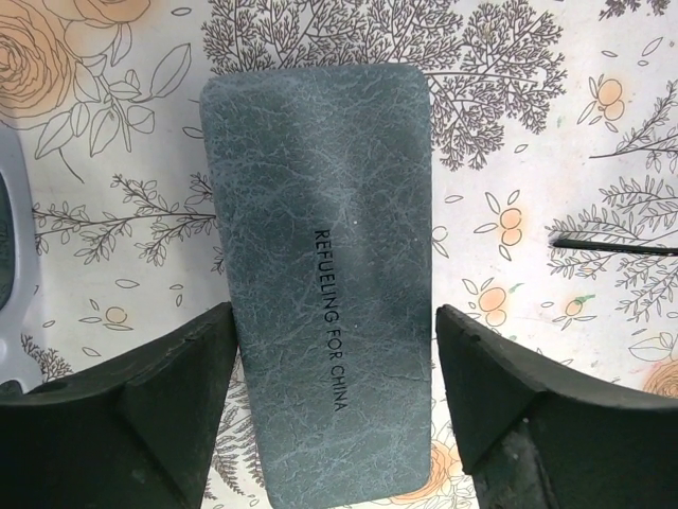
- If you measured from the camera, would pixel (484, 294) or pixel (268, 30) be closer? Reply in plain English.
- Should be pixel (268, 30).
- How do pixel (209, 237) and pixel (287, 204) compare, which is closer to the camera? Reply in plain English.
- The nearer one is pixel (287, 204).
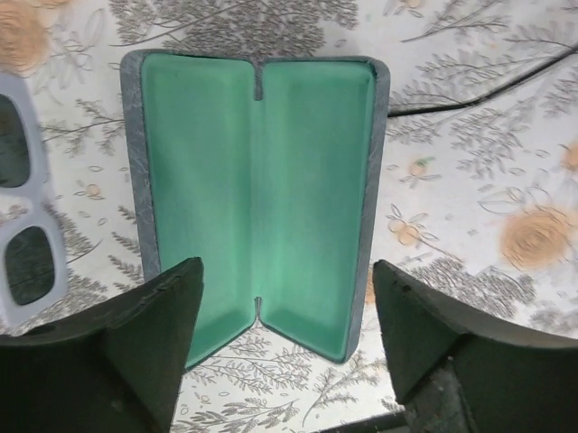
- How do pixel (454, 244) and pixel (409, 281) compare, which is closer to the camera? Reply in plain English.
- The nearer one is pixel (409, 281).
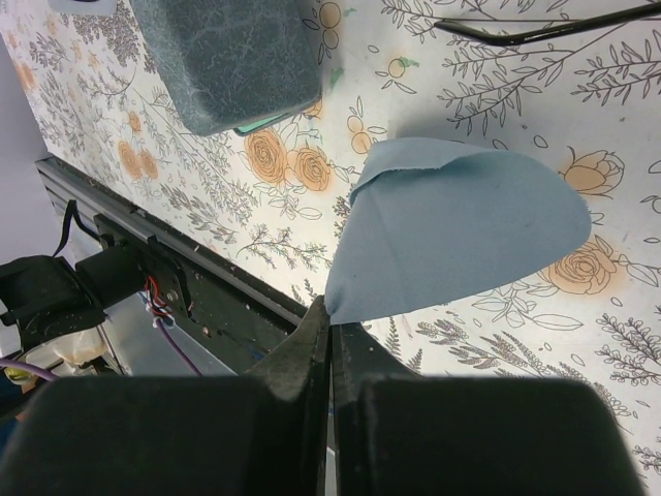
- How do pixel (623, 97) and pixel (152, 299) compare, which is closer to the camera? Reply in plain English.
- The nearer one is pixel (623, 97).
